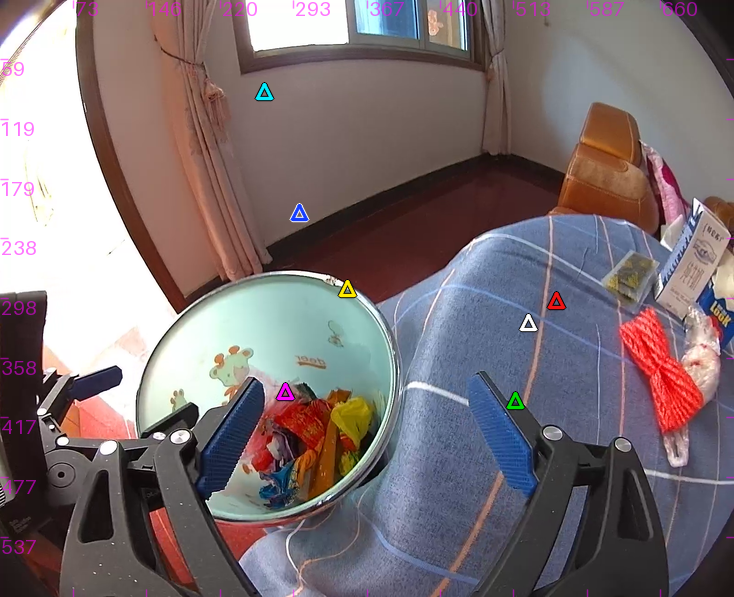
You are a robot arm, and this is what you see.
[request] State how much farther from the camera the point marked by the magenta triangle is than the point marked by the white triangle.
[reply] around 116 millimetres
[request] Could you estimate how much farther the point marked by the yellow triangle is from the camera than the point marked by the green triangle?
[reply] around 92 millimetres
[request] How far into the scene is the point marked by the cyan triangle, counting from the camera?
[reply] around 787 millimetres
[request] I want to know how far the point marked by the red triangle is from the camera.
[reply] around 200 millimetres
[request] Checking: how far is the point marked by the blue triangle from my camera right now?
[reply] around 1213 millimetres
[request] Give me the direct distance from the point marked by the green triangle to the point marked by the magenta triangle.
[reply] around 243 millimetres
